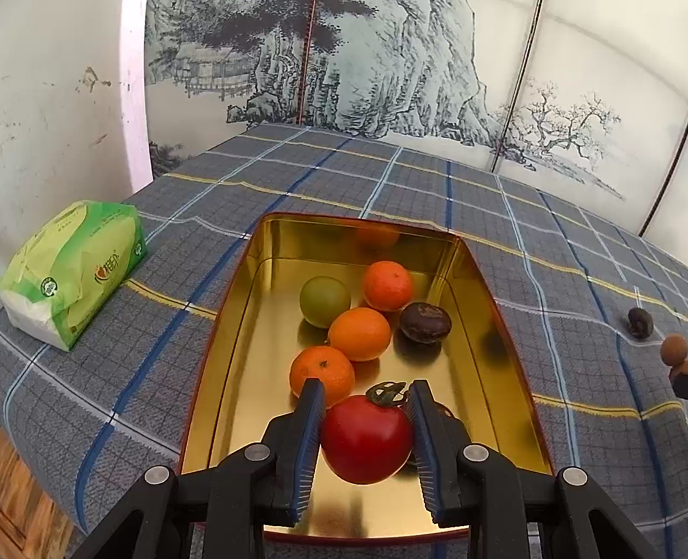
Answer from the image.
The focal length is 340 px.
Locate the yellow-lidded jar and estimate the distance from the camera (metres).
Not found
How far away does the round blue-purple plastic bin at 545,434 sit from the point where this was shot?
No round blue-purple plastic bin in view
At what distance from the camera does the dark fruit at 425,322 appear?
0.235 metres
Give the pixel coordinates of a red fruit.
366,438
